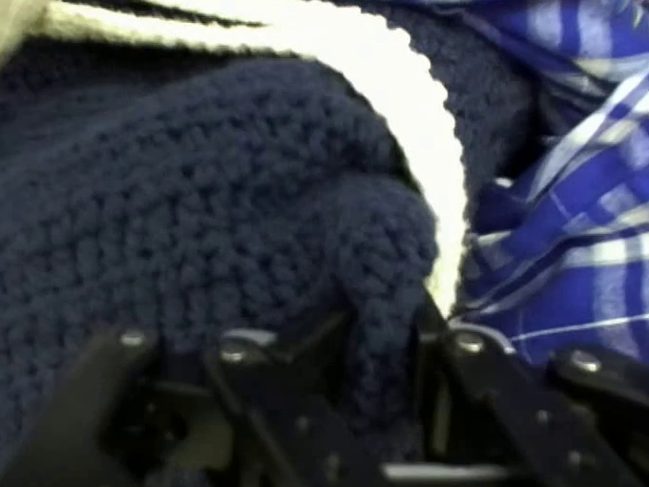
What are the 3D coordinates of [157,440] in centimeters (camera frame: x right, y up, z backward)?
(-2.4, -2.8, -9.7)

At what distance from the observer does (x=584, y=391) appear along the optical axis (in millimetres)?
121

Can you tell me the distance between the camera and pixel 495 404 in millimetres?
106

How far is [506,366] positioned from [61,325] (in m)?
0.105

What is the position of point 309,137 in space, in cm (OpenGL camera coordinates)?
(-0.4, 2.4, -16.1)

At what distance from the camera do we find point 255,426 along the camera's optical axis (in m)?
0.102

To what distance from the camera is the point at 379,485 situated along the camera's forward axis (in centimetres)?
8.6

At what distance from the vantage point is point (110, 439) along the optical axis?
0.100 m

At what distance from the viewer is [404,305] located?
0.145 metres

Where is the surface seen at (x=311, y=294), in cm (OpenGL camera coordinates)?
(-0.3, -1.1, -15.7)

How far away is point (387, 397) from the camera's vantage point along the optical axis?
0.105 metres

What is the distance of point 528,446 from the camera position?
9.7 centimetres

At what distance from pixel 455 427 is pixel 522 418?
0.025 meters

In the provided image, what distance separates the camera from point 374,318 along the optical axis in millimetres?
143

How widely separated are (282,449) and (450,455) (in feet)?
0.146
